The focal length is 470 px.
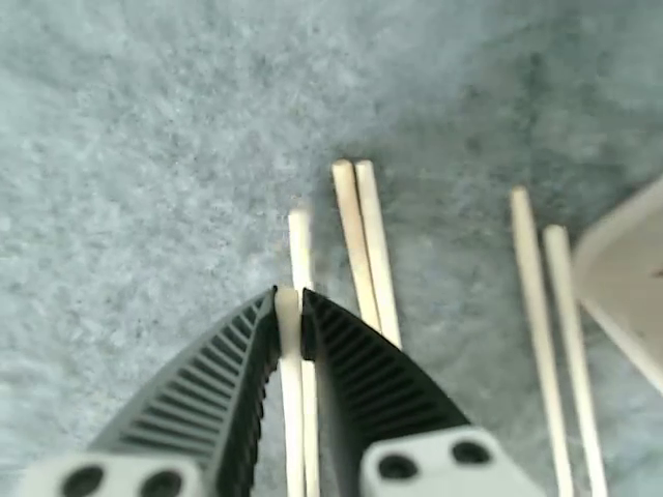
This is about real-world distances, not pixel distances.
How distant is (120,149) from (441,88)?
9.0cm

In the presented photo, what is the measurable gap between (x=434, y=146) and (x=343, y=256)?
44 mm

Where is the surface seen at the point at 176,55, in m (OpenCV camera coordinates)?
(-0.039, -0.050, 0.120)

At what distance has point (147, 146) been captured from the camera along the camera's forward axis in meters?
0.130

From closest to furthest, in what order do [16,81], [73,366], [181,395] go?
[181,395], [16,81], [73,366]

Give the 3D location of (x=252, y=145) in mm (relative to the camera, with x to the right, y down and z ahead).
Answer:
(-22, -29, 131)

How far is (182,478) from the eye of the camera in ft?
0.227

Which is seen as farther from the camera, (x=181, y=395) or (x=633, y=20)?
(x=633, y=20)

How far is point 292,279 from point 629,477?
0.595ft

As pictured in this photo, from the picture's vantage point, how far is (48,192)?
135 millimetres

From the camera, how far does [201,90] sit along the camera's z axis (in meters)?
0.124

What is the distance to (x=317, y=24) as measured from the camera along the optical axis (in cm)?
11.8

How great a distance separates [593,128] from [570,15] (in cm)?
3.2

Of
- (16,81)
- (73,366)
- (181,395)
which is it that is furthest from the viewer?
(73,366)

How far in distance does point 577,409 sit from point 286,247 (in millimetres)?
134

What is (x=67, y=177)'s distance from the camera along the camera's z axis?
5.24 inches

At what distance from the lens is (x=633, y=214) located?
0.143 metres

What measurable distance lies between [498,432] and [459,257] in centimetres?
8.5

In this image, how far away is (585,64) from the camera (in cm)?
12.6

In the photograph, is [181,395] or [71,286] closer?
[181,395]

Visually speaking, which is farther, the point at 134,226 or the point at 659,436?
the point at 659,436

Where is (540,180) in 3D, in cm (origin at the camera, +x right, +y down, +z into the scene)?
(6.3, -2.1, 14.1)

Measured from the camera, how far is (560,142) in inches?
5.35
